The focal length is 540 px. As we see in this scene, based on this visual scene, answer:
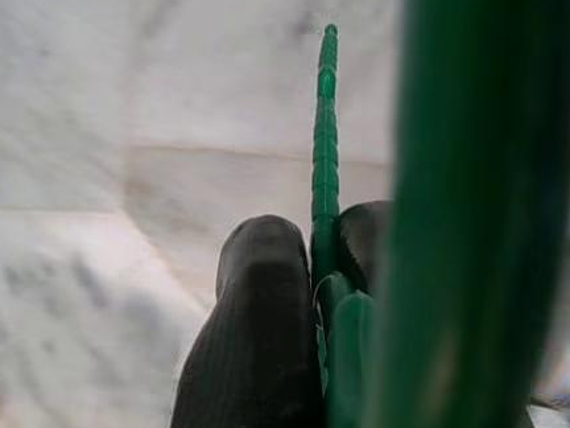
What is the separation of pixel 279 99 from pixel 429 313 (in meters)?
0.572

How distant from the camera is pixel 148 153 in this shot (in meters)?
0.666

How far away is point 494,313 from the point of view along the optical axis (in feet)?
0.302

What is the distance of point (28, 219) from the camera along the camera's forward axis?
2.325 feet

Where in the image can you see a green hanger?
[475, 176]

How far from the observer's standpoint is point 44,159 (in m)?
0.698

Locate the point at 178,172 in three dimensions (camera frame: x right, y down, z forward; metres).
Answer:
(-0.131, -0.051, 0.662)

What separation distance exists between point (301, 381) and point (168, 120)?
625mm

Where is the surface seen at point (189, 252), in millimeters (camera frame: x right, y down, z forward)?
(-119, 49, 672)

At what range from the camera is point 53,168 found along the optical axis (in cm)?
69.5

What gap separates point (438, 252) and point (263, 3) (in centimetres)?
59.3

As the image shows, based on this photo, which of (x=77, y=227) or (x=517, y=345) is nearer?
(x=517, y=345)

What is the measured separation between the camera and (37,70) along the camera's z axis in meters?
0.703

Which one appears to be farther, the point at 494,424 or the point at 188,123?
the point at 188,123

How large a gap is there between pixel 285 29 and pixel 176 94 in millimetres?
154

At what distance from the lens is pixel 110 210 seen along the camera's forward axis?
68.2cm

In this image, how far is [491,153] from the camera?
14.3 cm

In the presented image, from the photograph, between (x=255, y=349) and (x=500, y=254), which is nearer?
(x=255, y=349)
